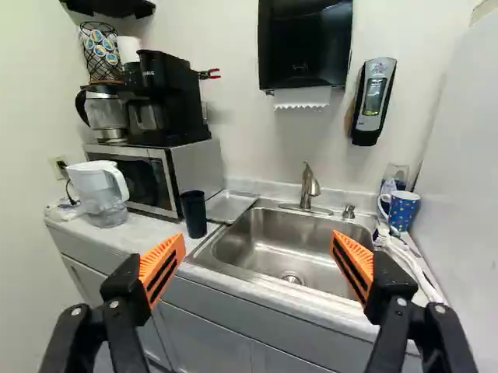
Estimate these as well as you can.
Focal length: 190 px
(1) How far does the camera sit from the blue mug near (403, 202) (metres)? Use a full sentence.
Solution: The blue mug near (403, 202) sits 0.691 m from the camera.
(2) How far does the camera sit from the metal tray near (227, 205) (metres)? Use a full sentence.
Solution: The metal tray near (227, 205) sits 0.968 m from the camera.
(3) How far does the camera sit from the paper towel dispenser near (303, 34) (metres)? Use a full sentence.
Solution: The paper towel dispenser near (303, 34) sits 0.582 m from the camera.
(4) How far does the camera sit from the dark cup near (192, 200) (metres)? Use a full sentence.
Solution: The dark cup near (192, 200) sits 0.674 m from the camera.
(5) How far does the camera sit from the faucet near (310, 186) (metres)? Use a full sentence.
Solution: The faucet near (310, 186) sits 0.847 m from the camera.
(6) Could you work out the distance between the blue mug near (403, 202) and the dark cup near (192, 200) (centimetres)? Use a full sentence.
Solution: The real-world distance between the blue mug near (403, 202) and the dark cup near (192, 200) is approximately 77.7 cm.
